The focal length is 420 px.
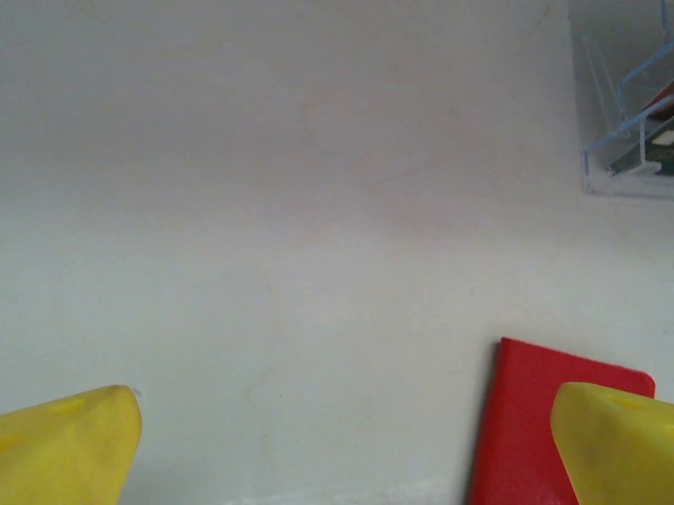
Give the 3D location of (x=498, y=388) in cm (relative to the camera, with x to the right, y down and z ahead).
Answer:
(6.8, 5.8, 17.4)

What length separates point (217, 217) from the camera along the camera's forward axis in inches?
6.40

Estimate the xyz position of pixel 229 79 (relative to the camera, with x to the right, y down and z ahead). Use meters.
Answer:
(-0.045, -0.071, 0.170)

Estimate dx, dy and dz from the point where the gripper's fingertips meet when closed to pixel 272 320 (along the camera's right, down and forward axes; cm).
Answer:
(-2.7, -0.8, 7.0)

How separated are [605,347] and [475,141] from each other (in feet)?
0.387

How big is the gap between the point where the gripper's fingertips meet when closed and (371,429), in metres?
0.084

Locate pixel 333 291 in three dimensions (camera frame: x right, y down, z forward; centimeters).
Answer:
(-0.2, 1.6, 17.0)

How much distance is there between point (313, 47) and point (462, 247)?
110 mm

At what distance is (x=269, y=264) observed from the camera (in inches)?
6.50

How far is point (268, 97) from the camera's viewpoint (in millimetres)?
173

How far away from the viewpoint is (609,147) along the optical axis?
0.213 metres

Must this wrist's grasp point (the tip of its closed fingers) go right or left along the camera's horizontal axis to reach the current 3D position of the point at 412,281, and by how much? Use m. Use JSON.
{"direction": "right", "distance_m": 0.031}

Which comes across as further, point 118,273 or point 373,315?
point 373,315

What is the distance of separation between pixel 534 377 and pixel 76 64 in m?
0.222

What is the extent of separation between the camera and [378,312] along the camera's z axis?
0.570 feet

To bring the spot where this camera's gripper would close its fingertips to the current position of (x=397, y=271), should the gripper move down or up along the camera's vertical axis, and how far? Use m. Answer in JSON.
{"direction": "up", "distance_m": 0.026}

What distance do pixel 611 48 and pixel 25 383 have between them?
1.014ft

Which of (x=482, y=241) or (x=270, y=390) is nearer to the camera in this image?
(x=270, y=390)

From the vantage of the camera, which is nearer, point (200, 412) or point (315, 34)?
point (200, 412)

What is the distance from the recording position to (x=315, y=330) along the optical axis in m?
0.167

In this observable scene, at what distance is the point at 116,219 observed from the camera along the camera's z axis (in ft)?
0.504

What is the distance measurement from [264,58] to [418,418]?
0.165m

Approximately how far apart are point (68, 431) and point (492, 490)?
158mm

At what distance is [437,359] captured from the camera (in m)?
0.178

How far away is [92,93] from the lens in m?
0.156
